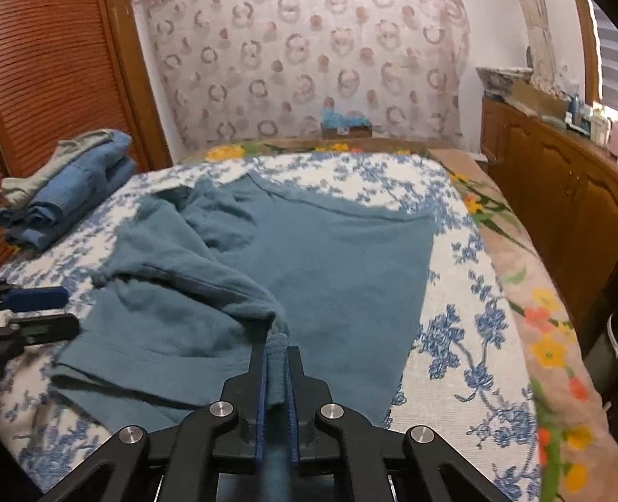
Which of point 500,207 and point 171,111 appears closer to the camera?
point 500,207

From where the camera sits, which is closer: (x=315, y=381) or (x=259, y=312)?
(x=315, y=381)

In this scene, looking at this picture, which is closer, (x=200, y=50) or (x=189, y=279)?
(x=189, y=279)

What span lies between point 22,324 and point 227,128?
7.454 ft

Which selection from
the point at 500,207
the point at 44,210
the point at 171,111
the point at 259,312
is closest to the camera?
the point at 259,312

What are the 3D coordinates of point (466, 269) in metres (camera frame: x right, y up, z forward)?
(0.121, -0.012, 0.201)

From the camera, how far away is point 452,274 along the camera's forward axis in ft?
0.651

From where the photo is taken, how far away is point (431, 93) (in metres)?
1.693

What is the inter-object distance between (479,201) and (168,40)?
2322 millimetres

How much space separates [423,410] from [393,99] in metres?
2.090

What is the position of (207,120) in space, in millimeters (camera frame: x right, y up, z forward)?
(-772, 1057, 2062)

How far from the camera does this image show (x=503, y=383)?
0.125 meters

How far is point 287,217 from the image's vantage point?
271 mm

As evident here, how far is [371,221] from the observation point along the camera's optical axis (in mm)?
255

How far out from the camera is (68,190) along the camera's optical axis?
317 millimetres

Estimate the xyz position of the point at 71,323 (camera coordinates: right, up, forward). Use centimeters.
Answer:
(-15.3, -4.5, 13.9)

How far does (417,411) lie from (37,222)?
509 millimetres

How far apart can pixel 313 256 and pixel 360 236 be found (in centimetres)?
4.6

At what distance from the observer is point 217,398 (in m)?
0.123

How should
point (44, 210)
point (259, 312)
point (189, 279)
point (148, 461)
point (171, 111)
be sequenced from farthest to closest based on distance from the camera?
1. point (171, 111)
2. point (44, 210)
3. point (189, 279)
4. point (259, 312)
5. point (148, 461)

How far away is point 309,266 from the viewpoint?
0.208m

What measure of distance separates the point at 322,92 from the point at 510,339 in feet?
6.811

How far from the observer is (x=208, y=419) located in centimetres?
6.6
